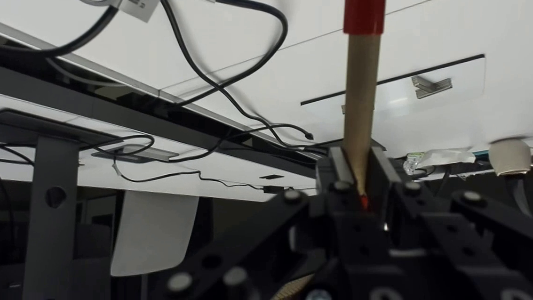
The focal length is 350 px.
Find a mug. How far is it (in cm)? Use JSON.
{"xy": [510, 157], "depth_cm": 104.2}
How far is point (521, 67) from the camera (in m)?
0.570
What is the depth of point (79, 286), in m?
0.820
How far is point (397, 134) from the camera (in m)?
0.935
